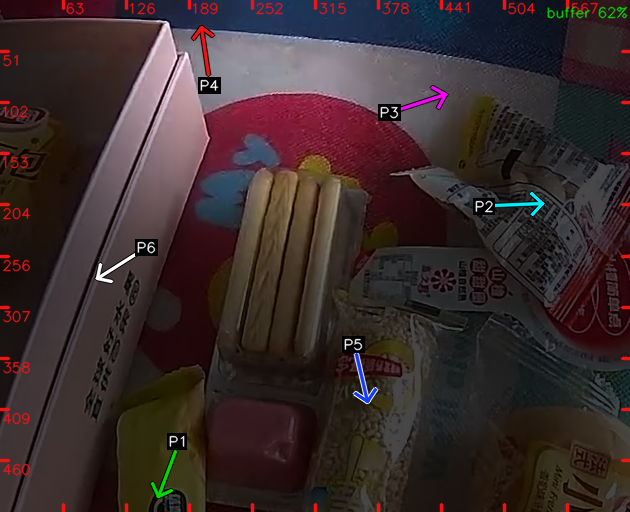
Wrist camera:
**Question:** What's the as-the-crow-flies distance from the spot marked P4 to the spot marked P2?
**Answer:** Around 0.16 m

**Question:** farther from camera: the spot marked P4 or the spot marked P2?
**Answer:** The spot marked P4

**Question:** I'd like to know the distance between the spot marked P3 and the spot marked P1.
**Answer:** Around 0.18 m

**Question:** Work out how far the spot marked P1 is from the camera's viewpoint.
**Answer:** Around 0.20 m

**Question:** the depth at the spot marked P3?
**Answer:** Around 0.27 m

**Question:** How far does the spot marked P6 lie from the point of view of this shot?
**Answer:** Around 0.19 m

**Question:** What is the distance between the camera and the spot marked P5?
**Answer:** Around 0.19 m

